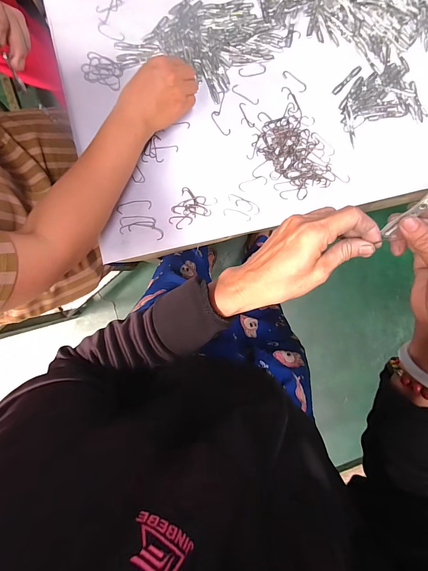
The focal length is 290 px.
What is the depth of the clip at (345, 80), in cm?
47.2
